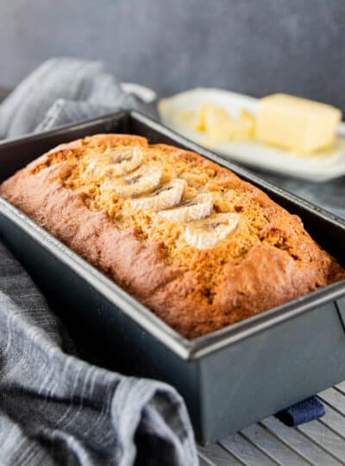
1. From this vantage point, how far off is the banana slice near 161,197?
Approx. 29.9 in.
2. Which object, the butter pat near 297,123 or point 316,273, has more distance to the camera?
The butter pat near 297,123.
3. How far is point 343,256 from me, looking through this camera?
Approx. 29.4 in.
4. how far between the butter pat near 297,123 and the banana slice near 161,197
Approx. 16.6 in.
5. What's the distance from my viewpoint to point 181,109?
Approx. 49.9 in.
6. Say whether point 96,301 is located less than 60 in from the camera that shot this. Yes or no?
Yes.
